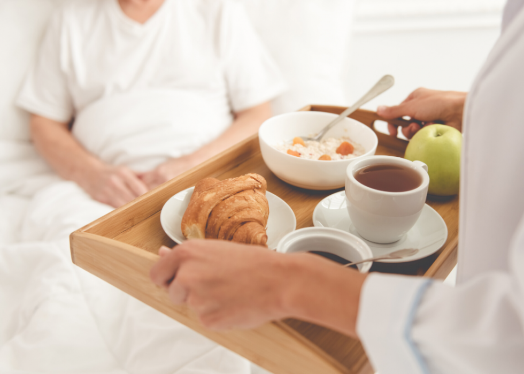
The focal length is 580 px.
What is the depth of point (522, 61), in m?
0.47
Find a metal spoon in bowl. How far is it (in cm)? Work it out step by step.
Pixel: (355, 106)
Edges: (302, 139), (392, 77)
Size in pixels = sqrt((392 - 302)^2 + (139 - 77)^2) = 109 px
Physical size ≈ 15.8 cm
Distance = focal length * physical size / size in pixels = 580 * 15.8 / 109 = 84.1 cm
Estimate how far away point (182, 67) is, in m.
1.07
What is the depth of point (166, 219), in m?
0.66
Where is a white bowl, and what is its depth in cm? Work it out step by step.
Pixel: (305, 166)
Edges: (260, 147), (376, 149)
Size in pixels = sqrt((376 - 260)^2 + (149 - 147)^2) = 116 px
Physical size ≈ 15.3 cm
Distance = focal length * physical size / size in pixels = 580 * 15.3 / 116 = 76.5 cm
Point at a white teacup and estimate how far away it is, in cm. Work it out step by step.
Pixel: (384, 204)
Edges: (360, 235), (416, 161)
Size in pixels = sqrt((416 - 360)^2 + (235 - 161)^2) = 93 px
Physical size ≈ 9.8 cm
Distance = focal length * physical size / size in pixels = 580 * 9.8 / 93 = 61.1 cm
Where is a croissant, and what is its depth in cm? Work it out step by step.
Pixel: (229, 210)
Edges: (183, 216), (268, 205)
Size in pixels = sqrt((268 - 183)^2 + (216 - 205)^2) = 86 px
Physical size ≈ 9.3 cm
Distance = focal length * physical size / size in pixels = 580 * 9.3 / 86 = 62.7 cm
